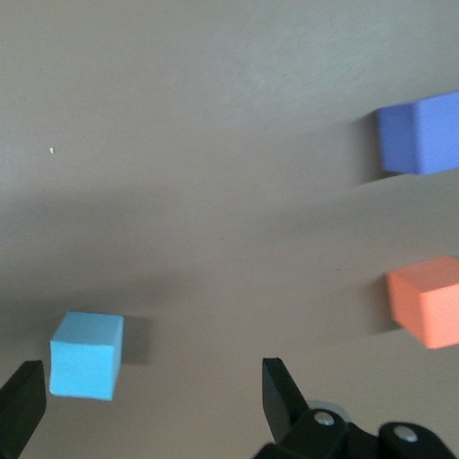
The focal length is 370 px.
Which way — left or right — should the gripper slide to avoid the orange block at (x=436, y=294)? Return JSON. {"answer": "left"}
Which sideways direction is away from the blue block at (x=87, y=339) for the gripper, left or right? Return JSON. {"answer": "right"}
